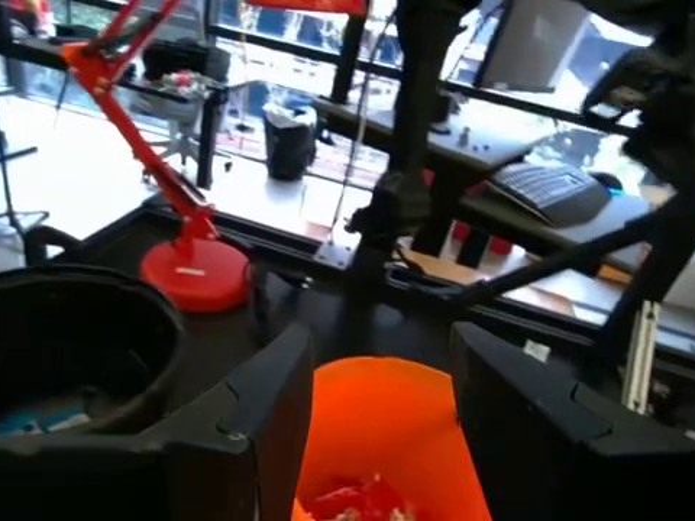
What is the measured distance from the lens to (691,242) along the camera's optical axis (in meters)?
0.59

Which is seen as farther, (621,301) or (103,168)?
(103,168)

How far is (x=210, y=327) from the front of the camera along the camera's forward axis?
1.810 feet

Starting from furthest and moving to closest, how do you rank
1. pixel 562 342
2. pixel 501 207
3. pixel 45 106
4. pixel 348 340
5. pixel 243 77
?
pixel 45 106 > pixel 243 77 > pixel 501 207 > pixel 562 342 > pixel 348 340

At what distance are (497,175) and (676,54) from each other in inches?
25.99

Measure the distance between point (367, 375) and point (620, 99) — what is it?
0.26 metres

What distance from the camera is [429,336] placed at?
2.108ft

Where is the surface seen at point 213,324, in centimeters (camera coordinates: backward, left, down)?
(-55.8, 16.2, 7.8)

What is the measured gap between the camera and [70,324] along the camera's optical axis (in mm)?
383

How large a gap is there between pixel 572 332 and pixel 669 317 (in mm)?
2591

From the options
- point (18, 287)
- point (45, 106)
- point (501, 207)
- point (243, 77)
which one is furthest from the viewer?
point (45, 106)

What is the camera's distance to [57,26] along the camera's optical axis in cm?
211.1

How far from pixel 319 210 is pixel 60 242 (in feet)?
7.83

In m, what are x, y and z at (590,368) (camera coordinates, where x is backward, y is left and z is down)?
(-0.665, -0.337, 0.150)

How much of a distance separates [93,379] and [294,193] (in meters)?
2.75

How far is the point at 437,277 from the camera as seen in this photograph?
29.33 inches

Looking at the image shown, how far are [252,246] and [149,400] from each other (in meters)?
0.44

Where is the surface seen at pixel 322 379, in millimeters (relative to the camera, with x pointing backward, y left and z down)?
(-355, 20, 91)

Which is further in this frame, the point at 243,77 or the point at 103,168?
the point at 103,168

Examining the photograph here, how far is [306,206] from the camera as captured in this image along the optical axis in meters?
2.98

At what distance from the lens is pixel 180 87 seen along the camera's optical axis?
1835mm

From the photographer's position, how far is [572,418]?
0.06m

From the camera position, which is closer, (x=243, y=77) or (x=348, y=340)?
(x=348, y=340)
